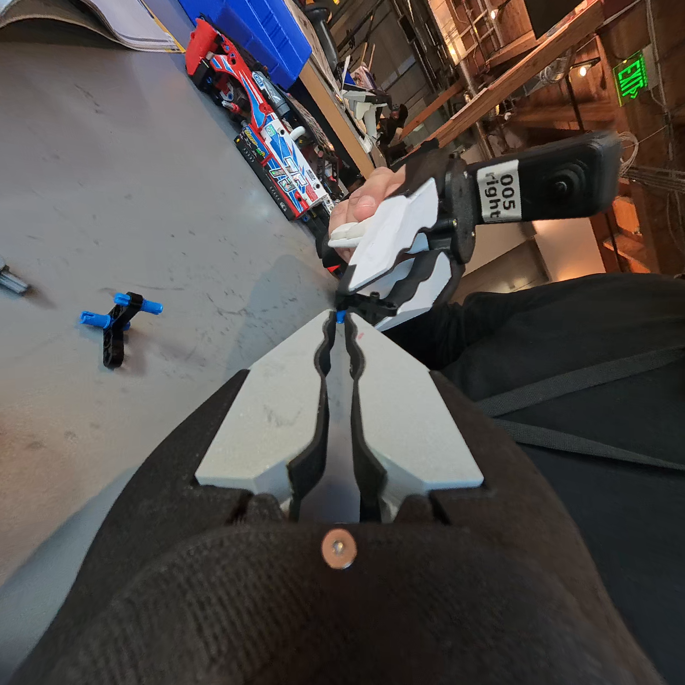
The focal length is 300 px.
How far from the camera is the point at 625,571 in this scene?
168mm

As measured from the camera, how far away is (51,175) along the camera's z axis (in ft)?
0.443

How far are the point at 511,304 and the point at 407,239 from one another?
29.3cm

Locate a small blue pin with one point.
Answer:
[340,316]

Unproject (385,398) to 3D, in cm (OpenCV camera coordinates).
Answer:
(1.3, 1.6, 8.5)

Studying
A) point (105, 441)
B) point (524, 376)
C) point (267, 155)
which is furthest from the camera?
point (267, 155)

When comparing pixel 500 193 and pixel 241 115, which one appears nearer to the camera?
pixel 500 193

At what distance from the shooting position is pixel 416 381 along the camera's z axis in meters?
0.090

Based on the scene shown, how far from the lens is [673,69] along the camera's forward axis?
2.607 m

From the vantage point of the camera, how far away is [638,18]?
2555mm

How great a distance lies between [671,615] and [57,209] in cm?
35.2

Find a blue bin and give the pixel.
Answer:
[256, 25]

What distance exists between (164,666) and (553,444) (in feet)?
0.876

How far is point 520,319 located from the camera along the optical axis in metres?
0.348

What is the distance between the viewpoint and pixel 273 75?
507 mm

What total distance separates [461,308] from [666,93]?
4.226 m

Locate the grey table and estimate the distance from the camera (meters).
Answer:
(104, 181), 0.157 meters

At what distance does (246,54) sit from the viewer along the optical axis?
34.1 centimetres

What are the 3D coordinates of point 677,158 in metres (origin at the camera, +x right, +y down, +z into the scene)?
(3.412, -1.866, 2.995)

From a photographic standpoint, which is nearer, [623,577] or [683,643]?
[683,643]
